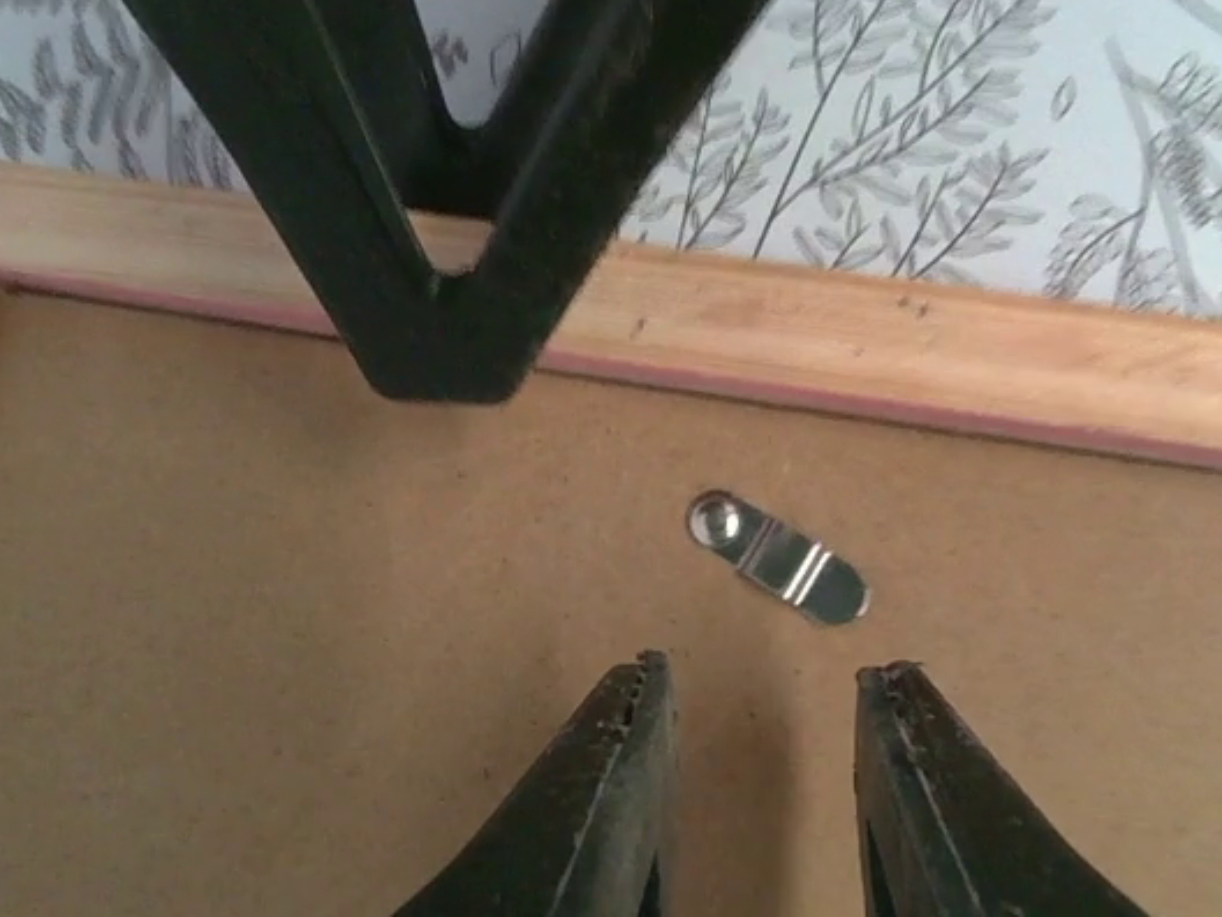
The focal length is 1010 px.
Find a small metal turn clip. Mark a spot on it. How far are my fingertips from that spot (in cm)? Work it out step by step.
Where the fingertips would meet: pixel (764, 721), depth: about 9.5 cm
Small metal turn clip: pixel (781, 556), depth: about 12.1 cm
Ahead = object depth - fingertip depth = 12.1 - 9.5 = 2.6 cm
Right of the fingertips: about 0.3 cm
Down from the fingertips: about -1.1 cm
Distance = sqrt(ahead^2 + right^2 + down^2) = sqrt(2.6^2 + 0.3^2 + (-1.1)^2) = 2.8 cm
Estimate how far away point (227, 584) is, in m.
0.125
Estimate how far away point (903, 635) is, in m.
0.119
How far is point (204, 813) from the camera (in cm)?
11.8
